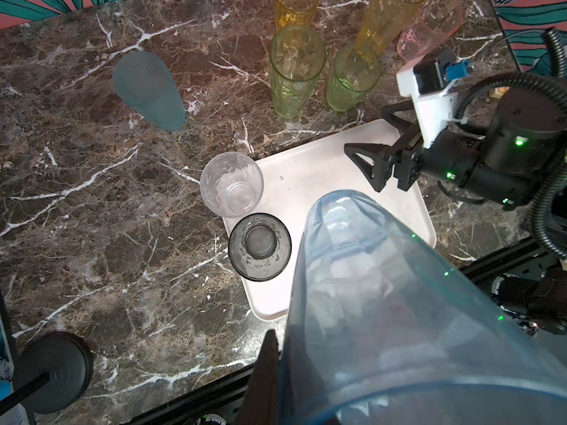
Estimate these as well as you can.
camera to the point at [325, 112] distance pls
The point at [325, 112] appears at a camera distance of 48.3 centimetres.
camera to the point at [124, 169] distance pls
The point at [124, 169] appears at a camera distance of 44.0 centimetres.
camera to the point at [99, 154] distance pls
The point at [99, 154] appears at a camera distance of 43.8 centimetres.
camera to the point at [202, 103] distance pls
The point at [202, 103] appears at a camera distance of 46.2 centimetres.
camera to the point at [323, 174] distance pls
The point at [323, 174] appears at a camera distance of 47.0 centimetres.
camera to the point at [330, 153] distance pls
The point at [330, 153] appears at a camera distance of 47.5 centimetres.
